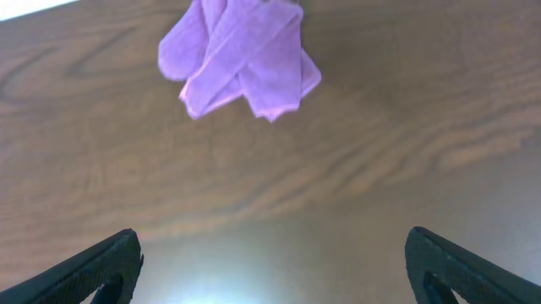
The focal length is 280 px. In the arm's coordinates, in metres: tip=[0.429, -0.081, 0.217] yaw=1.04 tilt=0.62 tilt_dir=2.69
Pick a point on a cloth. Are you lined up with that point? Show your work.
Cloth: pixel (232, 51)
Going straight down, the gripper lands at: (279, 218)
Error right in the picture ≈ -0.052 m
Error up in the picture ≈ 0.186 m
Picture right, in the arm's axes = (cos(yaw), sin(yaw)) = (cos(1.04), sin(1.04)) = (0.506, 0.862)
Picture up, in the arm's axes = (-sin(yaw), cos(yaw)) = (-0.862, 0.506)
Move = error right × picture right + error up × picture up = -0.052 × (0.506, 0.862) + 0.186 × (-0.862, 0.506) = (-0.187, 0.049) m
New position = tip + move = (0.429, -0.081) + (-0.187, 0.049) = (0.242, -0.032) m
Length of the move = √((-0.187)² + 0.049²) = 0.193 m
Lined up (within 0.02 m)? 0.193 ≥ 0.02, so no
